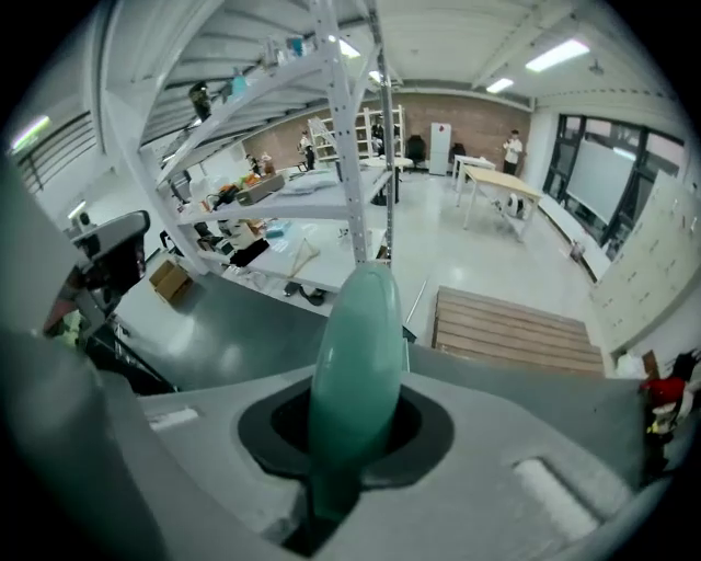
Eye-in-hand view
Operator: From the camera's point of view, which is nearer: the surface at column 444, row 245 or the surface at column 255, row 256?
Robot: the surface at column 255, row 256
Operator: Which of these two is further from the camera: the surface at column 486, row 209, the surface at column 378, row 172?
Robot: the surface at column 486, row 209
Operator: What distance is there between the surface at column 460, row 293 and the surface at column 378, row 172, in m? No need to be exact.
Robot: 1.2 meters
